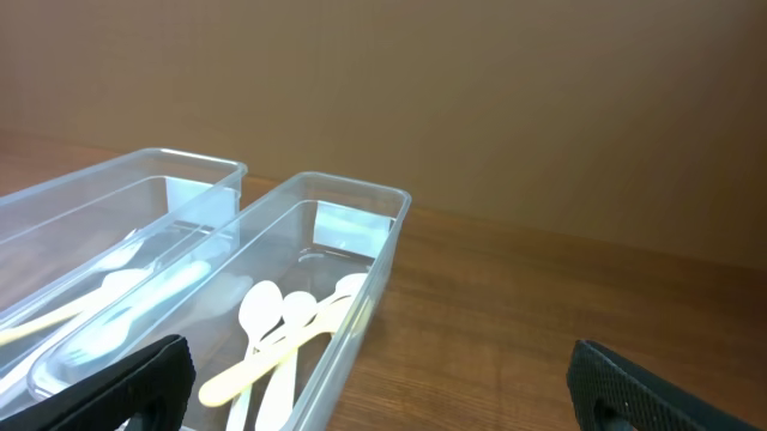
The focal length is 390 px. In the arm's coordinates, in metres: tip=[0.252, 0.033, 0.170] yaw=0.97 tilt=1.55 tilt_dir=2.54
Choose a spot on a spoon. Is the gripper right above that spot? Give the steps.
Spoon: at (222, 388)
Spot straight below the gripper: below the picture
Offset right in the picture ≈ -0.090 m
Offset up in the picture ≈ 0.117 m
Picture right, in the arm's axes = (cos(yaw), sin(yaw)) = (cos(0.97), sin(0.97)) = (0.565, 0.825)
Picture up, in the arm's axes = (-sin(yaw), cos(yaw)) = (-0.825, 0.565)
Move = offset right × picture right + offset up × picture up = -0.090 × (0.565, 0.825) + 0.117 × (-0.825, 0.565) = (-0.147, -0.008) m
New position = tip + move = (0.252, 0.033) + (-0.147, -0.008) = (0.105, 0.025) m
Length of the move = √((-0.147)² + (-0.008)²) = 0.147 m
Lined up (within 0.02 m)? 0.147 ≥ 0.02, so no
